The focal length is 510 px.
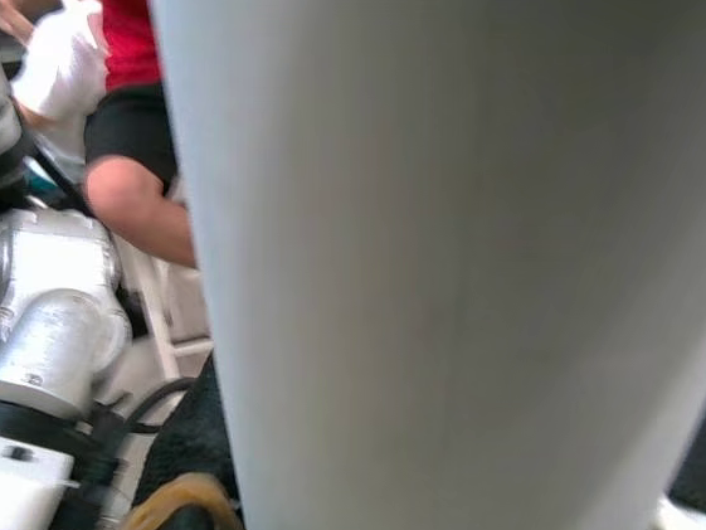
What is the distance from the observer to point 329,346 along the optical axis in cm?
4.8

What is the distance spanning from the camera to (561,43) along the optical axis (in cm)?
3.5

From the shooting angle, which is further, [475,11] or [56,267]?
[56,267]

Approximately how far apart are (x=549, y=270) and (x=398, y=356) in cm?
1.5

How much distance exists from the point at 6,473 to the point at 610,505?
202 mm

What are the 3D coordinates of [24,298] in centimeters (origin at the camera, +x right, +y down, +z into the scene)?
(-17.5, 1.8, 25.9)

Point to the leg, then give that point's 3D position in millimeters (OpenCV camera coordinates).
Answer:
(459, 266), at (9, 0, 42)

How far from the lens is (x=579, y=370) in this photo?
0.047m

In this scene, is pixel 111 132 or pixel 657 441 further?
pixel 111 132

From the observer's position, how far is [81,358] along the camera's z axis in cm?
24.5

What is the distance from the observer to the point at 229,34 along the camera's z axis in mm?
39

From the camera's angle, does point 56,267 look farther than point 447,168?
Yes

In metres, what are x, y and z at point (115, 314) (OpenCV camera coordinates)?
(-0.133, 0.027, 0.273)

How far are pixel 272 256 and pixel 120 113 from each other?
0.855 m

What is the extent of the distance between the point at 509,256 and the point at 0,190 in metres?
0.356

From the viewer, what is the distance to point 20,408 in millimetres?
214

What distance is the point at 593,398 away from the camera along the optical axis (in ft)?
0.159

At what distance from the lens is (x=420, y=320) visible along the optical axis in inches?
1.77
